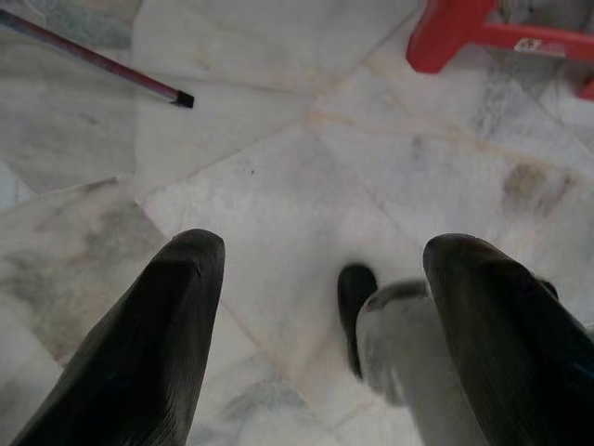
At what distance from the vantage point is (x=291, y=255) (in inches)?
26.20

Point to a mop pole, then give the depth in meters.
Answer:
[93, 60], 0.537 meters

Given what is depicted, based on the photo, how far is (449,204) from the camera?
65.4 cm

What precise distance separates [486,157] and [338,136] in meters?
0.258

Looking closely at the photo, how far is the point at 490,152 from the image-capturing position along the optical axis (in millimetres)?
651

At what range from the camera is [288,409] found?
2.157 feet

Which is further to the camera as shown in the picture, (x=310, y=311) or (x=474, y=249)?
(x=310, y=311)

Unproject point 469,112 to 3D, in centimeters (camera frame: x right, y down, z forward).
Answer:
(29.3, -19.3, 65.4)

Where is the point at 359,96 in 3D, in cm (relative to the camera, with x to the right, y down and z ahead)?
(10.4, -22.5, 66.5)

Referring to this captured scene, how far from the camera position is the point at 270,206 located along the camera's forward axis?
0.670 meters

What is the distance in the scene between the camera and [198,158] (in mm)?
679

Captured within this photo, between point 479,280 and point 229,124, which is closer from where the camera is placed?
point 479,280

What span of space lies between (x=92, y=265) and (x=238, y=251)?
272 mm

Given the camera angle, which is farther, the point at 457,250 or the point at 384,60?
the point at 384,60

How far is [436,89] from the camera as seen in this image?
65.8 centimetres

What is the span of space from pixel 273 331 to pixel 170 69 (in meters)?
0.505

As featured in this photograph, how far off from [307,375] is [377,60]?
0.563m

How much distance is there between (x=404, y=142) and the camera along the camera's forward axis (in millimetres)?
660
